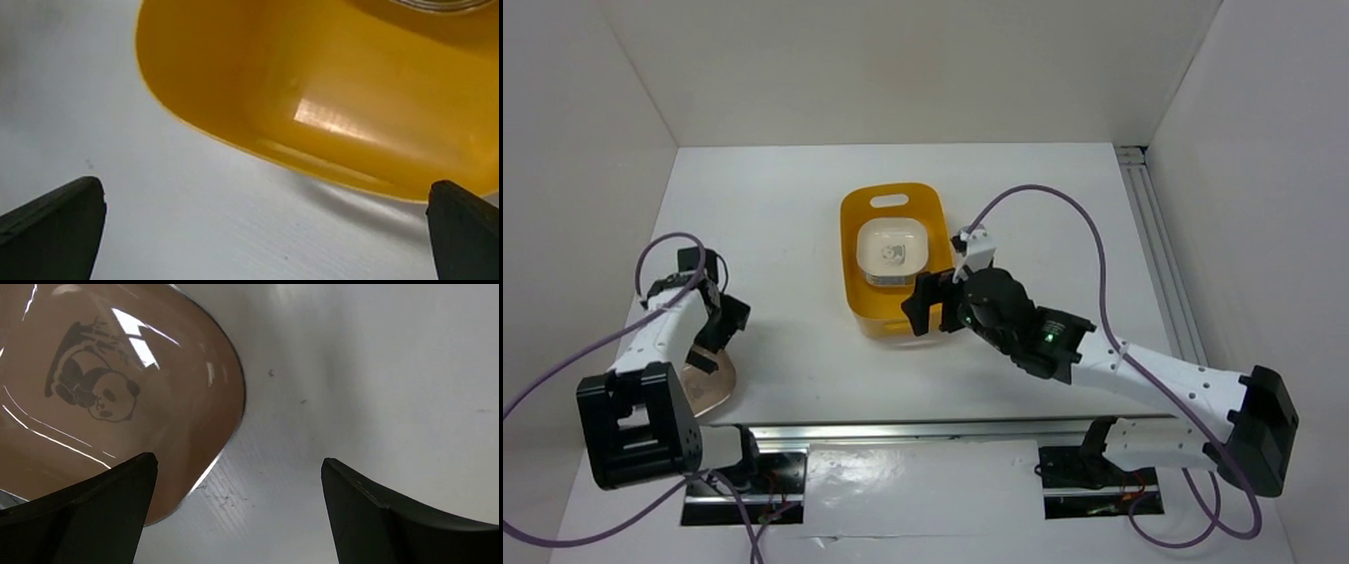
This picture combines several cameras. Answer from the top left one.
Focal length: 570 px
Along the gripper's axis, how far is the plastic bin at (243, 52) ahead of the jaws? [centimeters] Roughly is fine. 19 cm
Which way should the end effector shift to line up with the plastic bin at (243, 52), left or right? left
